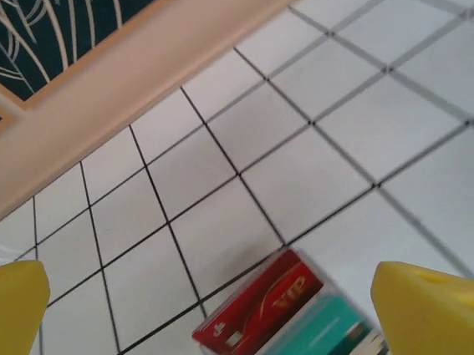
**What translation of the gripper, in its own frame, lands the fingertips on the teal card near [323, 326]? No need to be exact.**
right: 8 cm, down: 12 cm and forward: 8 cm

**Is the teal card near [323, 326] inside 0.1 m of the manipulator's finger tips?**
no

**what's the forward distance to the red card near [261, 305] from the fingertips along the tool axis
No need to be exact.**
9 cm

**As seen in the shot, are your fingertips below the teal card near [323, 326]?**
no

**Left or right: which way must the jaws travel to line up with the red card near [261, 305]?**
right

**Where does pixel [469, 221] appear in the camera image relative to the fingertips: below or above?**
above

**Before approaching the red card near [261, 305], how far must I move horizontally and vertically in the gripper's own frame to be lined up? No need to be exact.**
right: 4 cm and down: 13 cm

